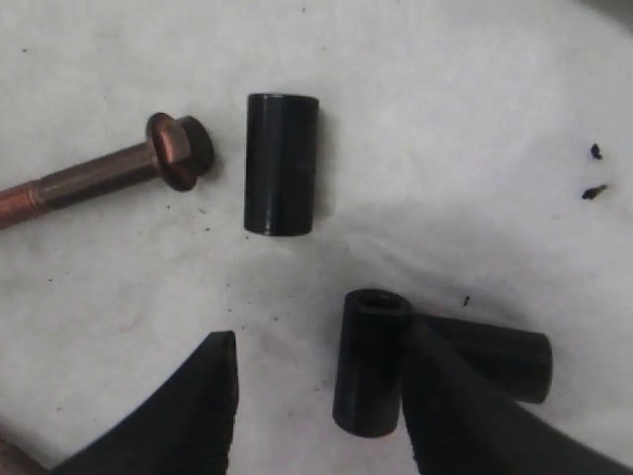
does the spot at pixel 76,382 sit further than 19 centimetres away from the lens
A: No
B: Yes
A: No
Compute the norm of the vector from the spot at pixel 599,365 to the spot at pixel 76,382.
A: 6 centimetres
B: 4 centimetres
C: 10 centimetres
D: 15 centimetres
D: 15 centimetres
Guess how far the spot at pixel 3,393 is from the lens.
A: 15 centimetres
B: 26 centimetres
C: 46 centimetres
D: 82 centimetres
A: 15 centimetres
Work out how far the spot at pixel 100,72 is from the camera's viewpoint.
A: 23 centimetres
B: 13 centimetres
B: 13 centimetres
